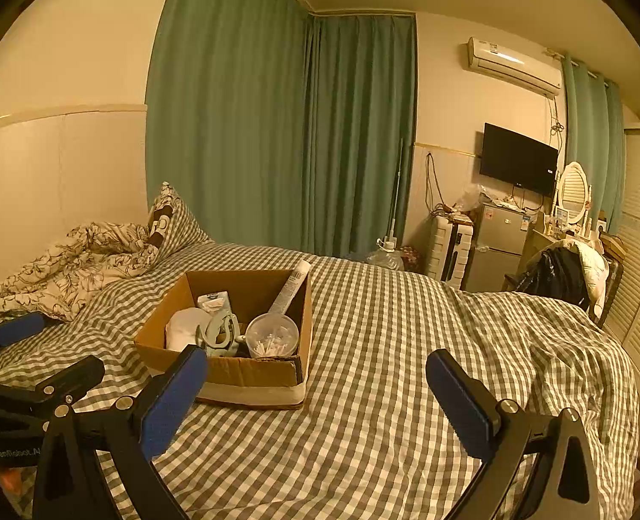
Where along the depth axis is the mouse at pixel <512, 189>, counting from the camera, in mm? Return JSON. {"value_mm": null}
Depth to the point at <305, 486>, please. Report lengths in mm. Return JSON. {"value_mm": 197}
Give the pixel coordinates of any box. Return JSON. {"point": [250, 369]}
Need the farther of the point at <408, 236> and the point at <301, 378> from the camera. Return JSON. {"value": "point at <408, 236>"}
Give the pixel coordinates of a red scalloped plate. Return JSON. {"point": null}
